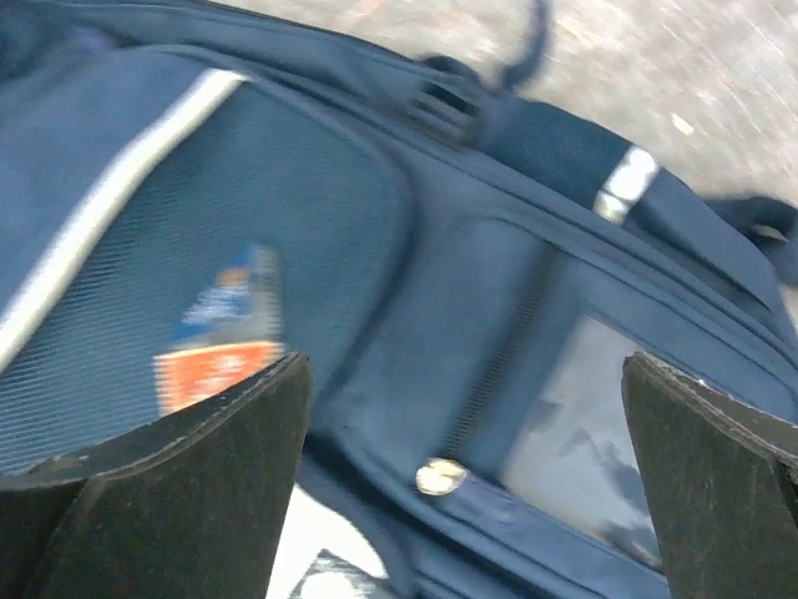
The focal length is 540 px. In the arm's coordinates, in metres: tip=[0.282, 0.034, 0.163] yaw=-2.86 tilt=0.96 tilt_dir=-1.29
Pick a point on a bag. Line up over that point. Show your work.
Bag: pixel (245, 190)
Going straight down, the gripper lands at: (466, 356)
Gap right in the picture ≈ -0.085 m
Gap up in the picture ≈ 0.062 m
Picture right, in the arm's axes = (cos(yaw), sin(yaw)) = (cos(-2.86), sin(-2.86)) = (-0.961, -0.278)
Picture up, in the arm's axes = (-sin(yaw), cos(yaw)) = (0.278, -0.961)
Move = gap right * picture right + gap up * picture up = -0.085 * (-0.961, -0.278) + 0.062 * (0.278, -0.961) = (0.099, -0.036) m
Target = tip + move = (0.282, 0.034) + (0.099, -0.036) = (0.381, -0.002) m
Distance to move = sqrt(0.099^2 + (-0.036)^2) = 0.105 m
Lined up to begin with (within 0.02 m)? 0.105 >= 0.02, so no
